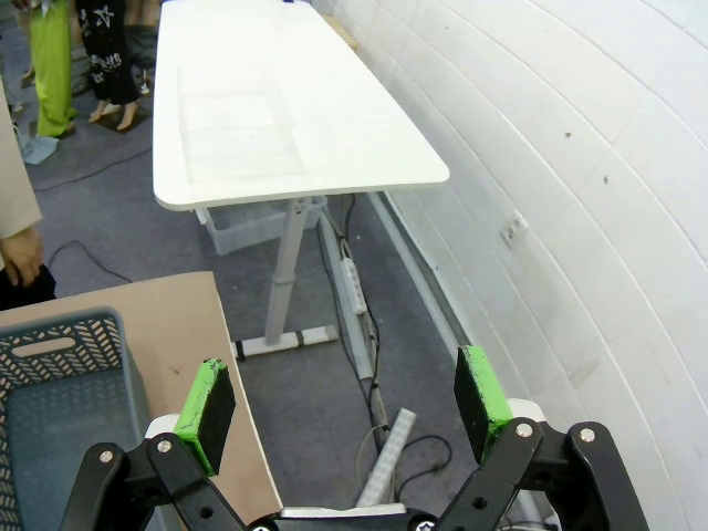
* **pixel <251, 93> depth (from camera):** 860 millimeters.
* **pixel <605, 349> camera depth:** 1006 millimeters.
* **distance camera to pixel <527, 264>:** 1261 millimeters.
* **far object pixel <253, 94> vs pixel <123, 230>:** Pixel <123, 230>.
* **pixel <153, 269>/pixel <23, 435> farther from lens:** Pixel <153, 269>.
